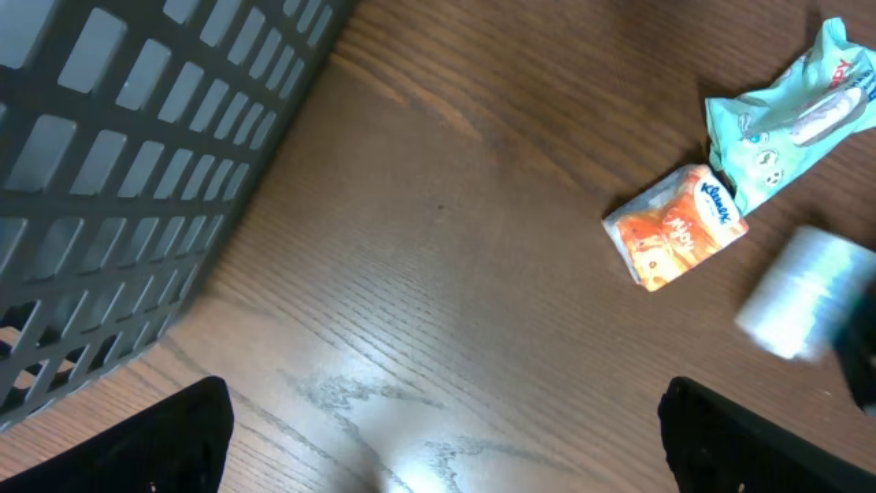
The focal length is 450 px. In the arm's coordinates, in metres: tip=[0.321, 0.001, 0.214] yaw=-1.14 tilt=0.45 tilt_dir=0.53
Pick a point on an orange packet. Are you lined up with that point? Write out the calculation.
Orange packet: at (674, 226)
Going straight down, the gripper lands at: (453, 294)
Gap right in the image ≈ 0.135 m
Gap up in the image ≈ 0.048 m
Image right, in the arm's axes = (cos(yaw), sin(yaw)) = (cos(-1.14), sin(-1.14)) = (0.418, -0.909)
Image up, in the arm's axes = (-sin(yaw), cos(yaw)) = (0.909, 0.418)
Move = gap right * image right + gap up * image up = 0.135 * (0.418, -0.909) + 0.048 * (0.909, 0.418) = (0.100, -0.103) m
Target = tip + move = (0.321, 0.001) + (0.100, -0.103) = (0.421, -0.102) m
Length of the move = sqrt(0.100^2 + (-0.103)^2) = 0.144 m
Lined up (within 0.02 m)? 0.144 >= 0.02, so no
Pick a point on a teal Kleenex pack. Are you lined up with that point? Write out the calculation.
Teal Kleenex pack: at (776, 128)
Going straight down, the gripper lands at: (453, 294)
Gap right in the image ≈ 0.195 m
Gap up in the image ≈ 0.108 m
Image right, in the arm's axes = (cos(yaw), sin(yaw)) = (cos(-1.14), sin(-1.14)) = (0.418, -0.909)
Image up, in the arm's axes = (-sin(yaw), cos(yaw)) = (0.909, 0.418)
Move = gap right * image right + gap up * image up = 0.195 * (0.418, -0.909) + 0.108 * (0.909, 0.418) = (0.180, -0.132) m
Target = tip + move = (0.321, 0.001) + (0.180, -0.132) = (0.501, -0.131) m
Length of the move = sqrt(0.180^2 + (-0.132)^2) = 0.223 m
Lined up (within 0.02 m)? 0.223 >= 0.02, so no
